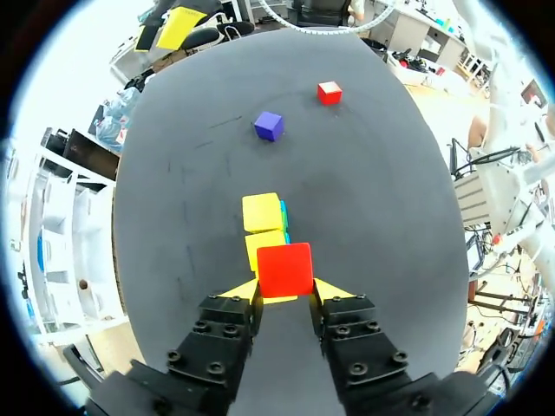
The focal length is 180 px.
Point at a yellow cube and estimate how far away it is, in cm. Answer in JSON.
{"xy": [261, 208], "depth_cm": 15.3}
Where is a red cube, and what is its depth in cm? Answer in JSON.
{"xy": [284, 264], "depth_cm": 10.3}
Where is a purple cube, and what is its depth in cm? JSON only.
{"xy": [269, 126], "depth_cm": 23.4}
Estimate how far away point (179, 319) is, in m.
0.22
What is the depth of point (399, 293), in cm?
20.6
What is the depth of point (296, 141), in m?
0.26
